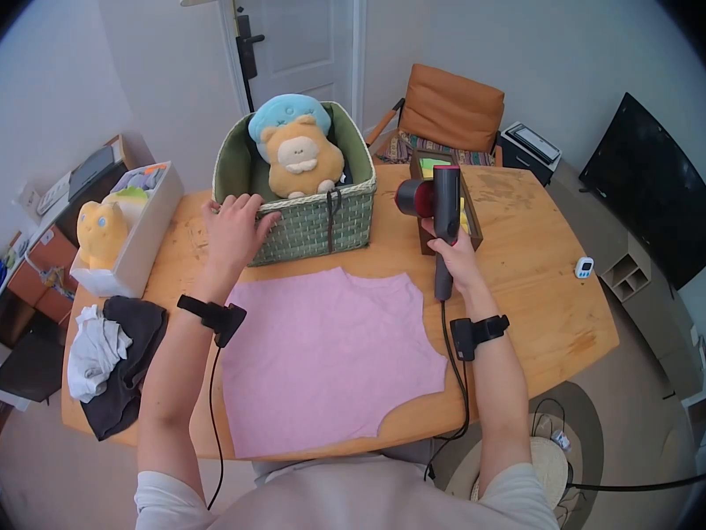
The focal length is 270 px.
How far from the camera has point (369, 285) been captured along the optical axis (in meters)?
0.521

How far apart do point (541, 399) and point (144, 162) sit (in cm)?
241.3

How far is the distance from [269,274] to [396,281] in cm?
25.7

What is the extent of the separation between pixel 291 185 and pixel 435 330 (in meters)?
0.439

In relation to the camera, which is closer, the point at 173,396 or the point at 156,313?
the point at 173,396

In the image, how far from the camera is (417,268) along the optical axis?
56.0 cm

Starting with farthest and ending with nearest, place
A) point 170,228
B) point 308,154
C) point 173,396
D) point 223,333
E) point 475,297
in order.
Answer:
point 170,228, point 308,154, point 475,297, point 223,333, point 173,396

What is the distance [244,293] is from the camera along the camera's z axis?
515 millimetres

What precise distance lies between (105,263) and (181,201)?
322 mm

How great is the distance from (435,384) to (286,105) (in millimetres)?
687

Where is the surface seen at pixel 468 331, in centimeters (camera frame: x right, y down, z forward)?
(18.6, 10.5, 39.6)

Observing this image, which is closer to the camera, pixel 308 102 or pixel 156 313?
pixel 156 313

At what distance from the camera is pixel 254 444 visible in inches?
14.28

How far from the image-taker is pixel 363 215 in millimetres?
496

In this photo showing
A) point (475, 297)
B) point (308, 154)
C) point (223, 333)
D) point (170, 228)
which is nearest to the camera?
point (223, 333)

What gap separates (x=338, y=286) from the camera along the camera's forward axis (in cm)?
52.1

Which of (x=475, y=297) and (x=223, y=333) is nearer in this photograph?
(x=223, y=333)

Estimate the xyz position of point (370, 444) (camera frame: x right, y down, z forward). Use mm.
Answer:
(32, 299, 380)

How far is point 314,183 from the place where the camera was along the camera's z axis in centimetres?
59.1

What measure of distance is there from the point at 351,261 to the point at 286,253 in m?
0.133

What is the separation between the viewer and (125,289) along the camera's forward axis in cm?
45.0

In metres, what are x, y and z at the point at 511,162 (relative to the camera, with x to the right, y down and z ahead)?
(0.989, -0.645, 1.393)

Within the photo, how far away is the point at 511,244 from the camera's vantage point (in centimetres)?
61.7
